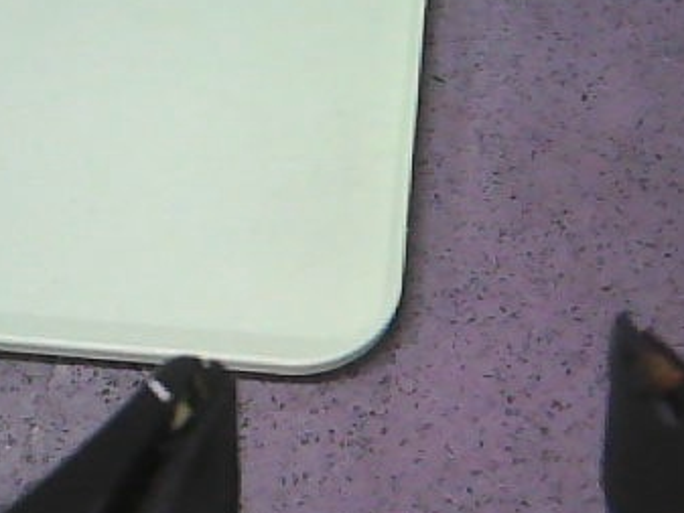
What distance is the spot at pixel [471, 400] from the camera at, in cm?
That's 33.1 cm.
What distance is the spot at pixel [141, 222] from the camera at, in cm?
That's 37.2 cm.
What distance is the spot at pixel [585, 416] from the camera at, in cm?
That's 32.8 cm.
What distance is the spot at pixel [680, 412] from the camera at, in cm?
That's 9.4 cm.
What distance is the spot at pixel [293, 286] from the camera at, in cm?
That's 35.5 cm.
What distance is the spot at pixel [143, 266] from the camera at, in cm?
That's 36.0 cm.
